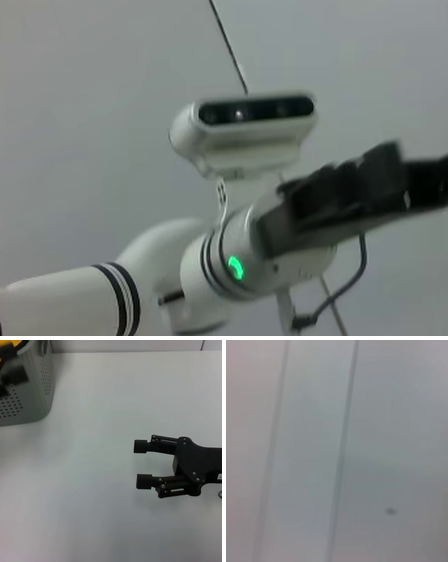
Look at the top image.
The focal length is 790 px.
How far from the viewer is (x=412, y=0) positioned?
76.5 cm

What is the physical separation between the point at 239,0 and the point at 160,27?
0.080m

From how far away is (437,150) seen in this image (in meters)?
0.761

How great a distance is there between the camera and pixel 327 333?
753mm

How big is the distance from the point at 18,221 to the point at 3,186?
0.036m

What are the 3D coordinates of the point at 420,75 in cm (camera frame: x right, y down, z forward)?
(19.1, -9.0, 76.3)

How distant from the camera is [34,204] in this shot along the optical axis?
2.494 ft

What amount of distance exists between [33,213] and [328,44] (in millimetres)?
325

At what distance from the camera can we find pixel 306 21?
2.511ft

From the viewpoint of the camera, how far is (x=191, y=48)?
76.5 cm

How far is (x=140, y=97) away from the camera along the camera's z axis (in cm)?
76.4

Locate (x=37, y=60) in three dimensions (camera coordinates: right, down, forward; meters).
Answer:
(-0.176, -0.101, 0.766)

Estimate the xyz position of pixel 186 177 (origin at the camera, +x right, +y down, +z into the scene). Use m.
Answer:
(-0.036, 0.009, 0.760)

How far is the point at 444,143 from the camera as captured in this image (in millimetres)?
761

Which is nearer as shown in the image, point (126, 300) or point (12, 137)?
point (126, 300)

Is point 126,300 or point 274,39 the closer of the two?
point 126,300

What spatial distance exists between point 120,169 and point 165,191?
4.7cm

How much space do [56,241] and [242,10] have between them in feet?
0.925

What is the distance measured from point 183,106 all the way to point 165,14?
0.089 m

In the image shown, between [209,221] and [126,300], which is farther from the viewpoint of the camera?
[209,221]

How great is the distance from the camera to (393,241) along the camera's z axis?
0.758m
